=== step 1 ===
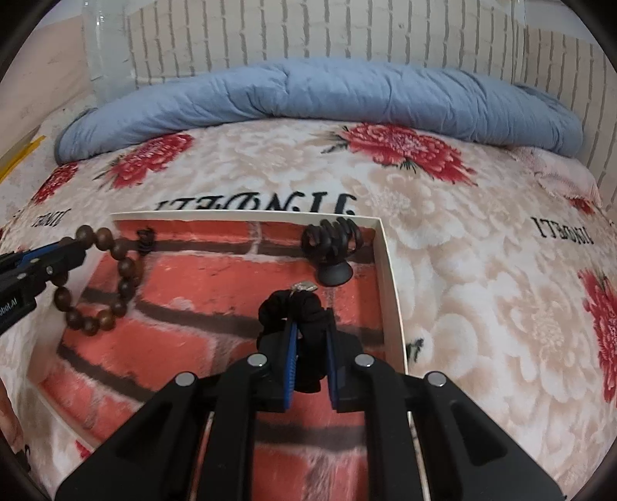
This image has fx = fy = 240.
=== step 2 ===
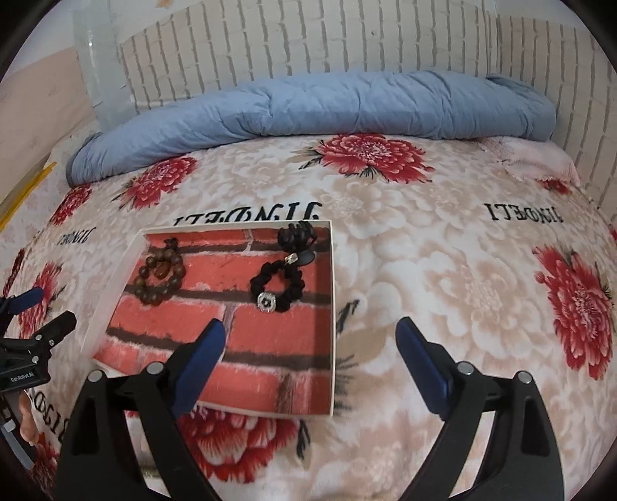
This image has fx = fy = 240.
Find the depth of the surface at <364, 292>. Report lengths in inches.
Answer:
About 10.8 inches.
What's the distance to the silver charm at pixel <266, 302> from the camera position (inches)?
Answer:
About 10.3 inches.
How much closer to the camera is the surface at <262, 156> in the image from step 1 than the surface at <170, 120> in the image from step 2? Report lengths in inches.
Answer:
9.1 inches.
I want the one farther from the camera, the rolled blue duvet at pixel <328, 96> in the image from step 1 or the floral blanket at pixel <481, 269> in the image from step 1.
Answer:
The rolled blue duvet.
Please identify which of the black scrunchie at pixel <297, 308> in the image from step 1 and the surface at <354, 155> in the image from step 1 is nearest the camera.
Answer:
The black scrunchie at pixel <297, 308> in the image from step 1.
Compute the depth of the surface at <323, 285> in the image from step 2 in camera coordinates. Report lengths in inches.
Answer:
About 11.2 inches.
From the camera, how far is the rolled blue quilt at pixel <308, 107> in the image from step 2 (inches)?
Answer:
About 21.9 inches.
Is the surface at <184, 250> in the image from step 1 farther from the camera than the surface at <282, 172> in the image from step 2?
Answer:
No.
